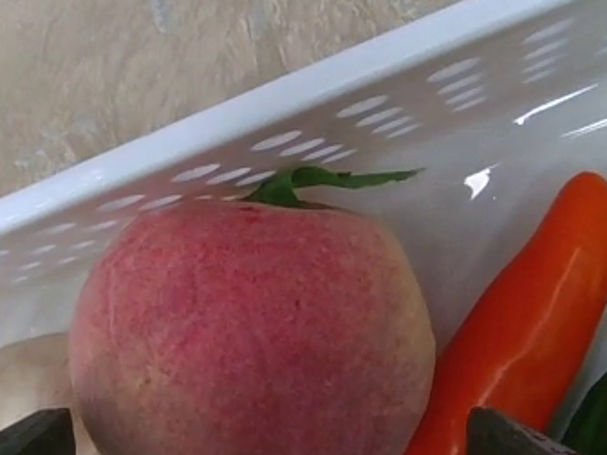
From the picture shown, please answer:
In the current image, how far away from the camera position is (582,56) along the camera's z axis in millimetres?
150

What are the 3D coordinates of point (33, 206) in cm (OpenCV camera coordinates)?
(-4.3, -0.3, 12.4)

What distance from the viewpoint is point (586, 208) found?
0.163 metres

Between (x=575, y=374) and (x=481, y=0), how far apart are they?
90mm

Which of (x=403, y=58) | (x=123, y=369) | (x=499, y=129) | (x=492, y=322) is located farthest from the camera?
(x=499, y=129)

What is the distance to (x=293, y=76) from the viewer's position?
0.112m

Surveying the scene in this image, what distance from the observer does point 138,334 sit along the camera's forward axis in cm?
13.4

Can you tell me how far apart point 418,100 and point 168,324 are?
0.057 meters

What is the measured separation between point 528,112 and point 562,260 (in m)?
0.039

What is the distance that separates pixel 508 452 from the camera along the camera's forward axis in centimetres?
12.0

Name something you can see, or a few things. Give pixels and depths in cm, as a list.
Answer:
- mushroom (22, 380): 17.1 cm
- white basket (93, 181): 12.1 cm
- orange pepper (508, 369): 15.8 cm
- red peach (246, 389): 13.0 cm

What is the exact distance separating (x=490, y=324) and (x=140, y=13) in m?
0.119

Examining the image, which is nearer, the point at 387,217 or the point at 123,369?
the point at 123,369

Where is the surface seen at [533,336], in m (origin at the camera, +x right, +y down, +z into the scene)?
(0.046, 0.022, 0.158)

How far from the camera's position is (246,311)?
0.132 meters

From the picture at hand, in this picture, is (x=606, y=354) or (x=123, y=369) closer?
(x=123, y=369)

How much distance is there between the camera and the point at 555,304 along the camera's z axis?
0.158m

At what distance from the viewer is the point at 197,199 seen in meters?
0.149
